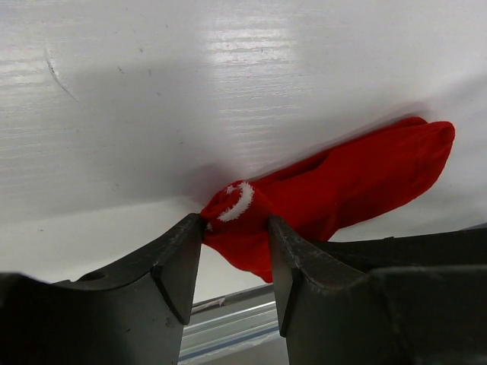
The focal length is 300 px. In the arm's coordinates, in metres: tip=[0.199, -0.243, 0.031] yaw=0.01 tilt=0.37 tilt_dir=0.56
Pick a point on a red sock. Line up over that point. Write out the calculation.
Red sock: at (358, 180)
Spot straight below the gripper: (229, 209)
Gap right in the picture ~ 0.084 m
Gap up in the picture ~ -0.007 m (as if seen from straight overhead; perspective puts the point's pixel above the landing spot)
Picture right, in the arm's axes = (cos(yaw), sin(yaw)) = (cos(0.01), sin(0.01)) = (1.000, 0.010)
Picture up, in the arm's axes = (-sin(yaw), cos(yaw)) = (-0.010, 1.000)
Move = gap right * picture right + gap up * picture up = 0.084 * (1.000, 0.010) + (-0.007) * (-0.010, 1.000) = (0.084, -0.006) m
Target = tip + move = (0.199, -0.243) + (0.084, -0.006) = (0.283, -0.249) m
Length of the move = sqrt(0.084**2 + (-0.006)**2) = 0.084 m
Already lined up (within 0.02 m)? 0.084 >= 0.02, so no
